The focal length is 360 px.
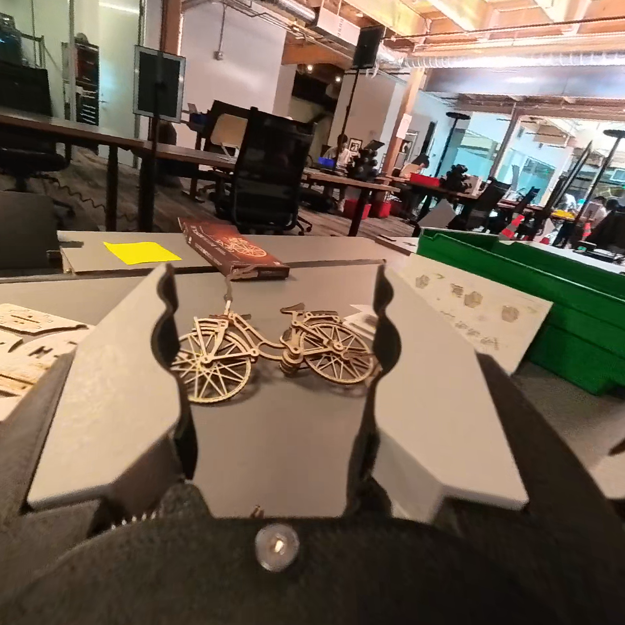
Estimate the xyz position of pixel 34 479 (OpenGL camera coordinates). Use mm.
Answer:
(-48, -29, -59)

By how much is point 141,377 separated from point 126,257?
0.421m

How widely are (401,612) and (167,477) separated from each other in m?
0.044

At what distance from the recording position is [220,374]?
25.9cm

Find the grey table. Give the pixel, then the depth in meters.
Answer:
[269,443], 0.228 meters

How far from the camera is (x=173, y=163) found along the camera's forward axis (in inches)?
85.70

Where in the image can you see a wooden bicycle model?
[277,351]

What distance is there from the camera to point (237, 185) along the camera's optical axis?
207.9 cm

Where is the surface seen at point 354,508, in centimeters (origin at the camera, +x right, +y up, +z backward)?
(2.1, -10.6, -20.1)

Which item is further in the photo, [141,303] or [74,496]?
[141,303]

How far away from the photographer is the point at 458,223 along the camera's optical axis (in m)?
4.664

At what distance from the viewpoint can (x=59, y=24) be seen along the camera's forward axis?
4144mm

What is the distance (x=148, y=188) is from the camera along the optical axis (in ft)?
7.169

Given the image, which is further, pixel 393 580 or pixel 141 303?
pixel 141 303

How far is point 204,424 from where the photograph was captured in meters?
0.226

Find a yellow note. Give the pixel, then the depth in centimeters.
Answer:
[139,251], 46.9 centimeters

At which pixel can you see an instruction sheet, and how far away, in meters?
[469, 314], 0.437 meters

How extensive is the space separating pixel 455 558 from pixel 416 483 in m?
0.016

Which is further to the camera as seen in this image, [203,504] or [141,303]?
[141,303]

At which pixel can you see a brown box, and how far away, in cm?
[232,249], 51.2 cm

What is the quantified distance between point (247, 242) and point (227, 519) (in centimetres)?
53.6

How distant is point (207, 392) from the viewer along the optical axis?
252mm
